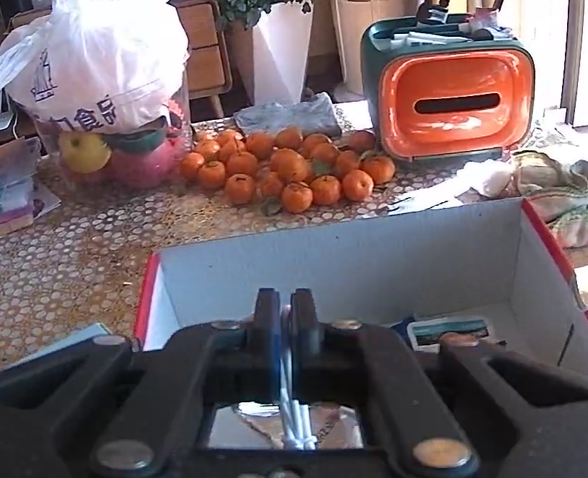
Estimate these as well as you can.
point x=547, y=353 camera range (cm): 35.4
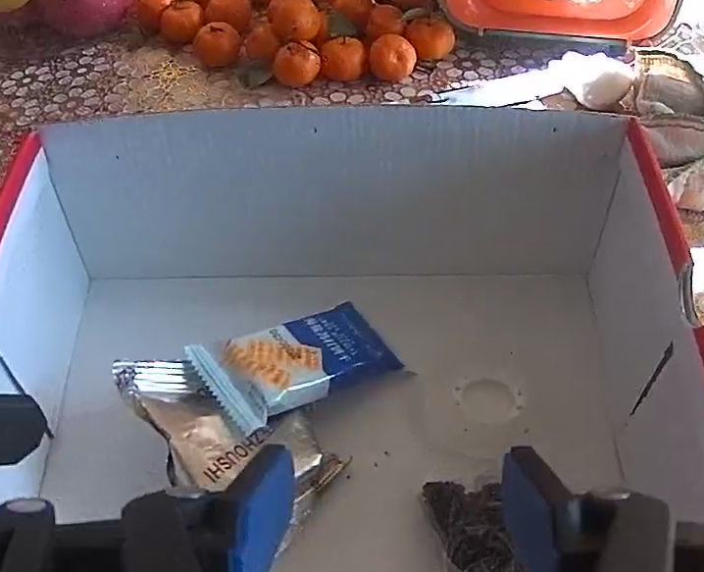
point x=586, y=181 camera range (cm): 32.9
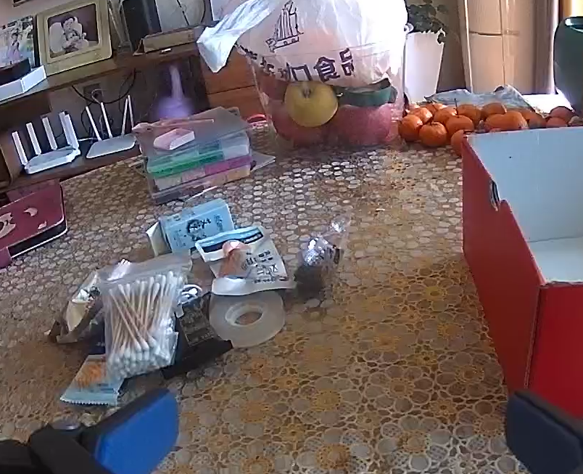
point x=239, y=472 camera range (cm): 30.6
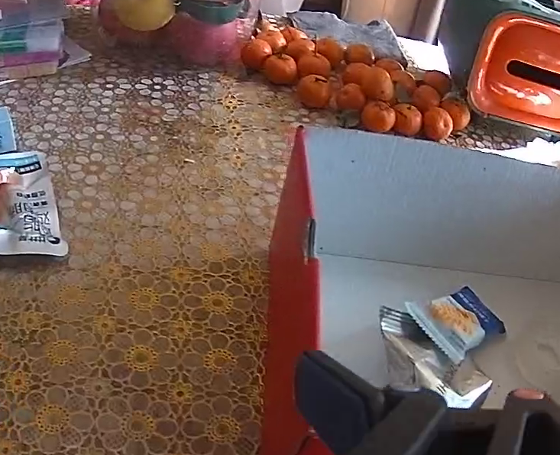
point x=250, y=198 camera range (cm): 45.9
